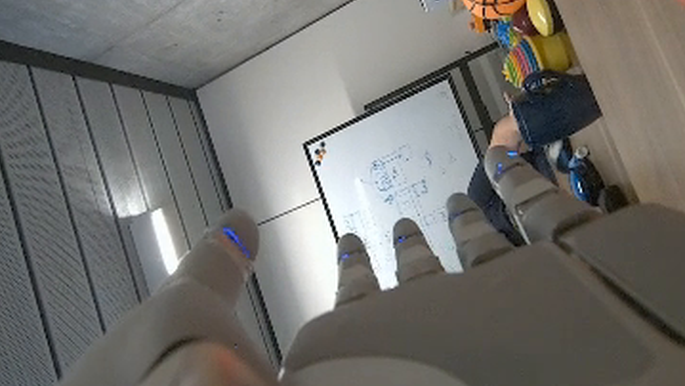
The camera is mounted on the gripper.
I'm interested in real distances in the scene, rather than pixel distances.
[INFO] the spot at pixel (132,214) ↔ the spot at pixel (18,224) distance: 0.48 m
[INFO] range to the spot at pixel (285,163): 2.47 m
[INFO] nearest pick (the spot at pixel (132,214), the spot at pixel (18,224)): the spot at pixel (18,224)
